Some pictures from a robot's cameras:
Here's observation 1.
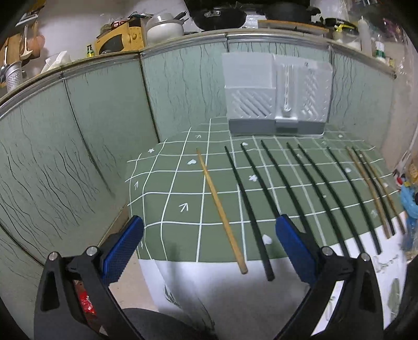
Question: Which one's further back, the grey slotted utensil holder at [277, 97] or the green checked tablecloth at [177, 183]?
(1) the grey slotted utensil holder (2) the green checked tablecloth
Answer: (1)

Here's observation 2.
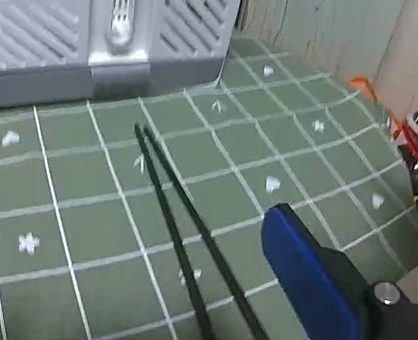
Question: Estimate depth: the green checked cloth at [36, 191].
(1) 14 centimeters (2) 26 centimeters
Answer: (2)

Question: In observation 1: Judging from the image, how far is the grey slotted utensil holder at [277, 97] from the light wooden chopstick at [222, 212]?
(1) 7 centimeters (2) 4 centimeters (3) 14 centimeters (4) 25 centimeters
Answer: (4)

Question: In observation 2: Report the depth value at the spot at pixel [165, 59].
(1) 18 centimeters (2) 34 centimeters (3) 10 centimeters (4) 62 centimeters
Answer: (2)

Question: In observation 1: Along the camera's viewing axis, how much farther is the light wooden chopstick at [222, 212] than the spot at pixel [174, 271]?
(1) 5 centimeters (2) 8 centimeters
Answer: (1)

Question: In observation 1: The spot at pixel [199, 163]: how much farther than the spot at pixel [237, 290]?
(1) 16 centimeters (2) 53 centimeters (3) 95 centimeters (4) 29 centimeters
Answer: (1)

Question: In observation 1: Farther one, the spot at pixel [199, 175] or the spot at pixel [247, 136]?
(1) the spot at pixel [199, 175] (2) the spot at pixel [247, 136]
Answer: (2)

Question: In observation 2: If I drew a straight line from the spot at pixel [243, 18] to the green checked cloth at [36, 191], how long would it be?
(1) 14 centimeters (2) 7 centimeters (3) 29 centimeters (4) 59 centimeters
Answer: (4)

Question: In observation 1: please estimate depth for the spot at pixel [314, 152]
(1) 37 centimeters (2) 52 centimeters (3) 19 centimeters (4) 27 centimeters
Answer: (4)

